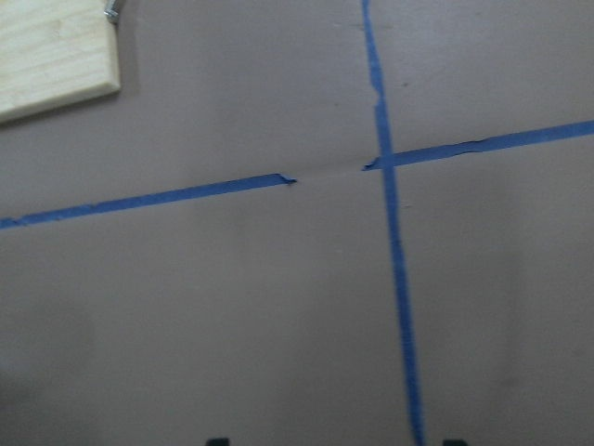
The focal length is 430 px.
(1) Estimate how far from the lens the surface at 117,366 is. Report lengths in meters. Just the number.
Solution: 0.369
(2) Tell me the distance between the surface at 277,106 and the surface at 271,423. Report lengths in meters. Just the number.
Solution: 0.254
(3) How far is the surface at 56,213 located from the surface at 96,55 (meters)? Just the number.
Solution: 0.146
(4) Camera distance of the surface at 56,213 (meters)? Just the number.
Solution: 0.392
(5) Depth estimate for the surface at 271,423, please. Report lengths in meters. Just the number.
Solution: 0.337
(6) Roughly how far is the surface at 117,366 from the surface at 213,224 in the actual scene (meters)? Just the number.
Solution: 0.149
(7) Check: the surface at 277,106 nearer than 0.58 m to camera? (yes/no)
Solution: yes
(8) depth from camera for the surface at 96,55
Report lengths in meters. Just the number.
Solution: 0.378
